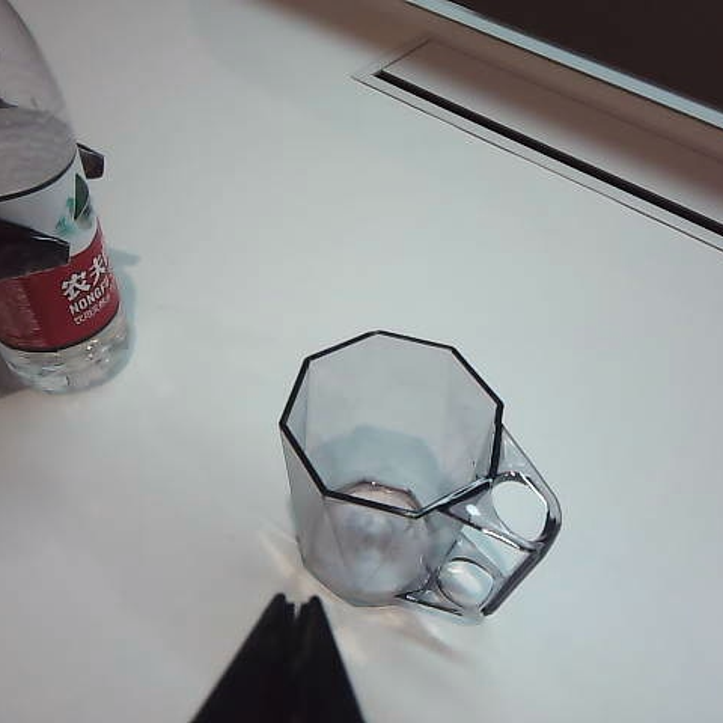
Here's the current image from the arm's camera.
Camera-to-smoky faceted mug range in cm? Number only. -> 31.2
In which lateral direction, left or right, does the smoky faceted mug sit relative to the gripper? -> right
